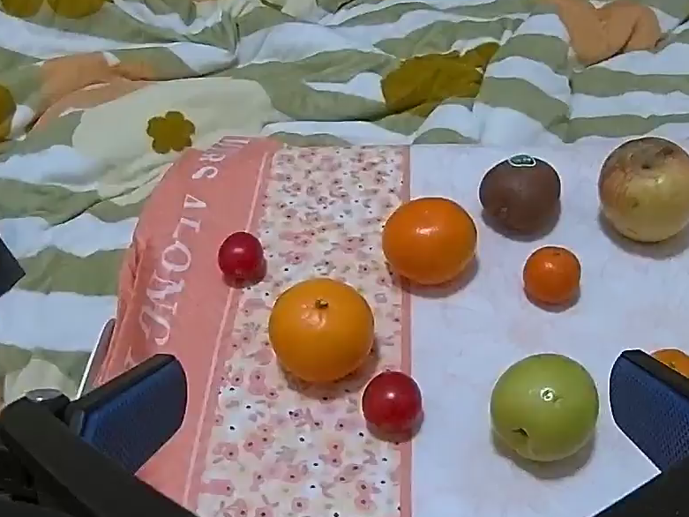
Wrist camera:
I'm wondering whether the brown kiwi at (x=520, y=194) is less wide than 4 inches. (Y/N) Y
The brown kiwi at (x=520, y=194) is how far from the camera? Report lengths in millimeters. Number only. 438
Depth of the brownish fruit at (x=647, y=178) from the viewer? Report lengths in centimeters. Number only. 41.1
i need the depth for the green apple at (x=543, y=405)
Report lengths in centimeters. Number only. 30.0
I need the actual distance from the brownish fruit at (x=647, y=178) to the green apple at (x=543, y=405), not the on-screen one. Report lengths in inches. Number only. 7.2
